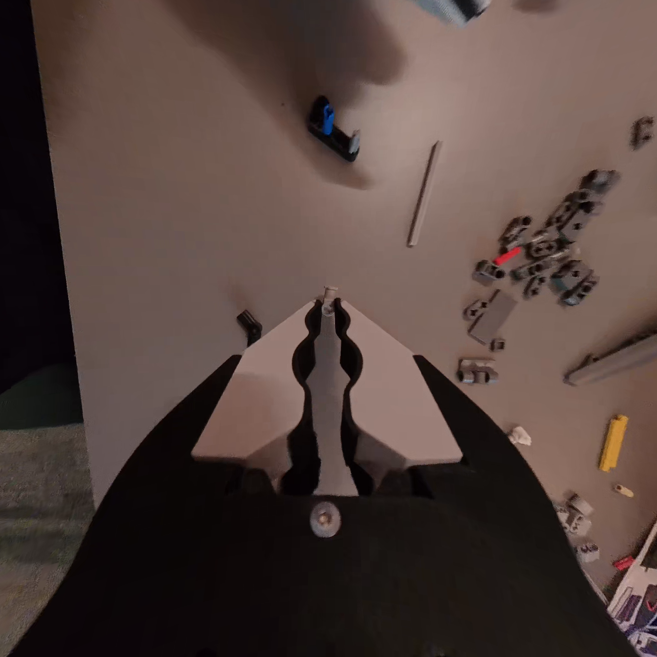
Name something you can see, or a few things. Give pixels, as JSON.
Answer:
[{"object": "small pale grey pin", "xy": [329, 297]}]

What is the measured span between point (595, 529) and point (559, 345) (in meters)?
0.161

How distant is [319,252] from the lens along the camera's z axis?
0.162 meters

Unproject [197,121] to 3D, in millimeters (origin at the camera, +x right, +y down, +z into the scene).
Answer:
(-68, -108, 144)

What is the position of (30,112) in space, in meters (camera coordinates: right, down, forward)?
(-0.157, -0.114, 0.146)

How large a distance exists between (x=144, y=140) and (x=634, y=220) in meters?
0.288

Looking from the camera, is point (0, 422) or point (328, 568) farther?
point (0, 422)

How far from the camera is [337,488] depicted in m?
0.193

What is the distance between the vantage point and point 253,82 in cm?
14.2

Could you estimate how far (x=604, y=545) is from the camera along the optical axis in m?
0.221

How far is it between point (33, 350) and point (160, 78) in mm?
197

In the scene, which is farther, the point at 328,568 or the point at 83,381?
the point at 83,381

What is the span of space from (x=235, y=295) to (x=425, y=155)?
0.135 m

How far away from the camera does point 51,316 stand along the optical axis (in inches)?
7.47

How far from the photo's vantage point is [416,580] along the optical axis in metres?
0.043

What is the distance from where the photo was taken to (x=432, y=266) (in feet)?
0.551

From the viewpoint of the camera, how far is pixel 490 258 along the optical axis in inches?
6.67
